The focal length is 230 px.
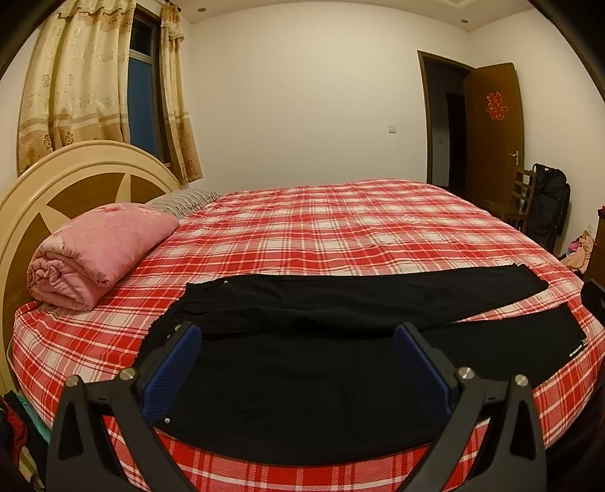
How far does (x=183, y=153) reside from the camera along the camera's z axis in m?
1.451

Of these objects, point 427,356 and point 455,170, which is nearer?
point 427,356

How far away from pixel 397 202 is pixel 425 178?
62.17 inches

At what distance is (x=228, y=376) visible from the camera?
0.257 m

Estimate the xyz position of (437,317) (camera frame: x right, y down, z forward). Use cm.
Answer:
(22.5, 9.3, 30.8)

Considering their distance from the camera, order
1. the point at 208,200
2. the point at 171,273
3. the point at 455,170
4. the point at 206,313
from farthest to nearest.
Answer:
the point at 455,170 → the point at 208,200 → the point at 171,273 → the point at 206,313

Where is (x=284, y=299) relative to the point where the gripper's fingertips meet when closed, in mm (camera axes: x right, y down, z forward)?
(-18, 35, 267)

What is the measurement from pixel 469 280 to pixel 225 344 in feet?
1.540

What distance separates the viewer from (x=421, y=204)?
856mm

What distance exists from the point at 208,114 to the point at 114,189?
1.307m

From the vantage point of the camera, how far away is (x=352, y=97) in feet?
5.587

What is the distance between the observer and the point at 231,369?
0.266m

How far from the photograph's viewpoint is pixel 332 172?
2013 mm

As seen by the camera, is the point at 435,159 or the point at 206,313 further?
the point at 435,159

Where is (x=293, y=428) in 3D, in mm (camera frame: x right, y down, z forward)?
(-1, 180, 196)

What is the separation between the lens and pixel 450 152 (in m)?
3.060

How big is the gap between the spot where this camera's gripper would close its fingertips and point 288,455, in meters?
0.166

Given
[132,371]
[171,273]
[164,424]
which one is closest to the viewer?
[132,371]

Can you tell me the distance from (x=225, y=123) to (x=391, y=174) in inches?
64.93

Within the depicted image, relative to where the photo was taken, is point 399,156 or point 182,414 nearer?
point 182,414

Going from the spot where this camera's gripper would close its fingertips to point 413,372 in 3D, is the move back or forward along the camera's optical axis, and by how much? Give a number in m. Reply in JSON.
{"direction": "back", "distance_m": 0.048}

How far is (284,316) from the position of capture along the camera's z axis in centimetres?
31.9

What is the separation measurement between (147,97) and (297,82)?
4.203 feet

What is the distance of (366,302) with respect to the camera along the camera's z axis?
366 millimetres

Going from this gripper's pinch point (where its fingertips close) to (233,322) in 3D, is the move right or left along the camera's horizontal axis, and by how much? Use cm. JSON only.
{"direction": "left", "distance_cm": 9.2}

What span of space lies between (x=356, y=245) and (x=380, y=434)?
46.2 cm

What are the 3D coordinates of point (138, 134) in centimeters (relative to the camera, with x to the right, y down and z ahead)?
(-100.9, -80.2, 107.5)
